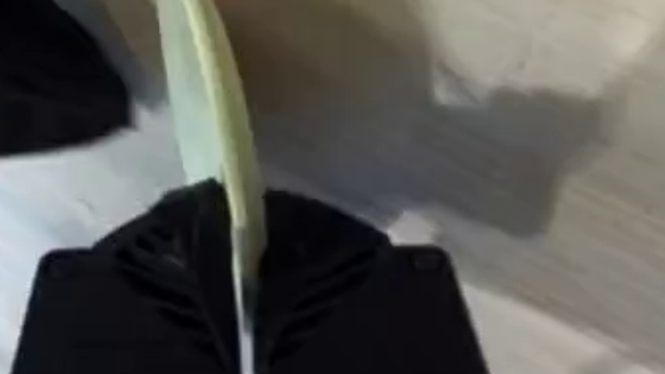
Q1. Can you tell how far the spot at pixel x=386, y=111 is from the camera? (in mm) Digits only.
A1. 219

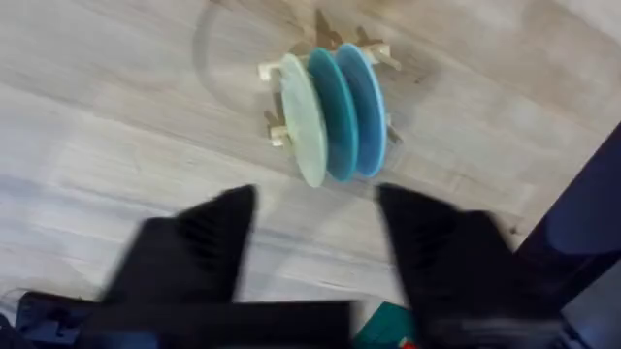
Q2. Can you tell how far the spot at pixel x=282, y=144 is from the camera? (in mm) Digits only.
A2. 370

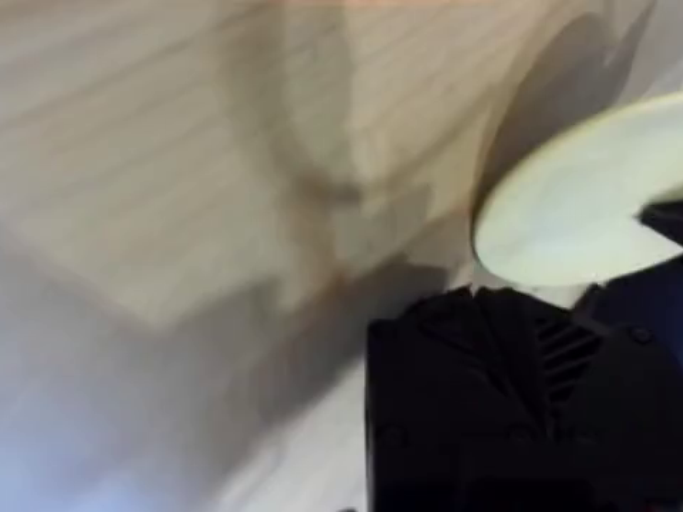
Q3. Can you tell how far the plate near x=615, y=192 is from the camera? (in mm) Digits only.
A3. 195

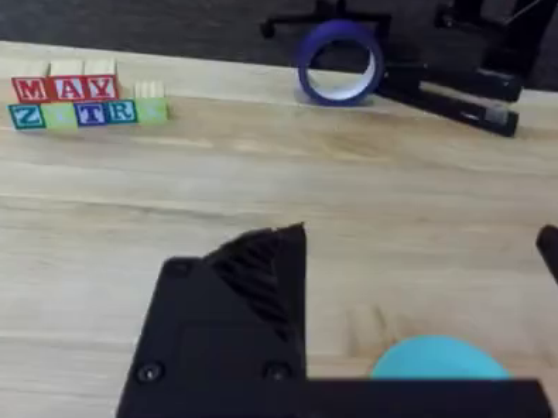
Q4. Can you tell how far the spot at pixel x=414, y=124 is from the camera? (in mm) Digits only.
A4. 595

